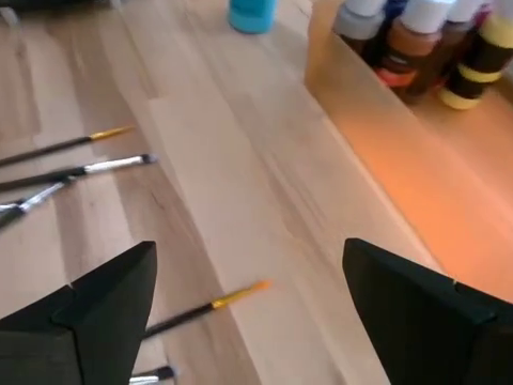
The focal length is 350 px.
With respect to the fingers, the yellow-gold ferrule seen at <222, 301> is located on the left.
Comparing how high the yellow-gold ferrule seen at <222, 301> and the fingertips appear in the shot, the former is lower.
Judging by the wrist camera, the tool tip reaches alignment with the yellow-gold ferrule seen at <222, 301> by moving down.
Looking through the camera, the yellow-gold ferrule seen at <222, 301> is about 20.9 cm away.
